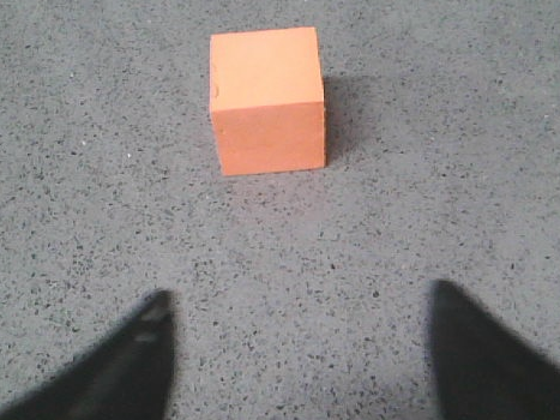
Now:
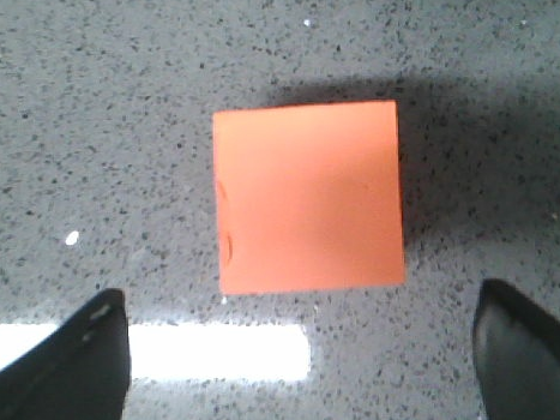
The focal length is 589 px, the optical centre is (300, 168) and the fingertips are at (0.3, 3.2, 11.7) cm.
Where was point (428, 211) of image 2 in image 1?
[350, 140]
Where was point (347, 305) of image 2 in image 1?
[296, 194]
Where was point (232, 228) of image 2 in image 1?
[219, 82]
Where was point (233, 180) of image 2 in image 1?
[221, 62]
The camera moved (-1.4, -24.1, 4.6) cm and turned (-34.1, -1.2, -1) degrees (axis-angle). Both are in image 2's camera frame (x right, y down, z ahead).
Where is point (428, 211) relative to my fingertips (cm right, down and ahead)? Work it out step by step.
In image 1: (350, 140)
Lens distortion: small
Without the rotation = (350, 140) rotated by (34.1, 1.2, 1) degrees = (381, -272)
Disparity in y = -272 - 211 = -483 px
Pixels from centre = -272 - 168 = -440 px
Depth = (focal length · move down - pixels from centre · move ahead) / disparity = (589 · (-24.1) - (-440) · 4.6) / (-483) = (-14194.9 - (-2024)) / (-483) = -12170.9 / (-483) = 25.2 cm
Right of the camera = (x - centre x) · depth / focal length = (428 - 300) · 25.2 / 589 = 5.5 cm
Down from the camera = (y - centre y) · depth / focal length = (211 - 168) · 25.2 / 589 = 1.8 cm
Offset = (right, down, depth) - fingertips = (5.5, 1.8, 25.2) - (0.3, 3.2, 11.7) = (5.2, -1.4, 13.5) cm
Is that point where the fingertips would close? no
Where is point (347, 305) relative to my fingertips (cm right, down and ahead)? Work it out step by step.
In image 1: (296, 194)
Lens distortion: small
Without the rotation = (296, 194) rotated by (34.1, 1.2, 1) degrees = (312, -194)
Disparity in y = -194 - 305 = -499 px
Pixels from centre = -194 - 168 = -362 px
Depth = (focal length · move down - pixels from centre · move ahead) / disparity = (589 · (-24.1) - (-362) · 4.6) / (-499) = (-14194.9 - (-1665.2)) / (-499) = -12529.7 / (-499) = 25.1 cm
Right of the camera = (x - centre x) · depth / focal length = (347 - 300) · 25.1 / 589 = 2.0 cm
Down from the camera = (y - centre y) · depth / focal length = (305 - 168) · 25.1 / 589 = 5.8 cm
Offset = (right, down, depth) - fingertips = (2.0, 5.8, 25.1) - (0.3, 3.2, 11.7) = (1.7, 2.6, 13.4) cm
Is that point where the fingertips would close? no
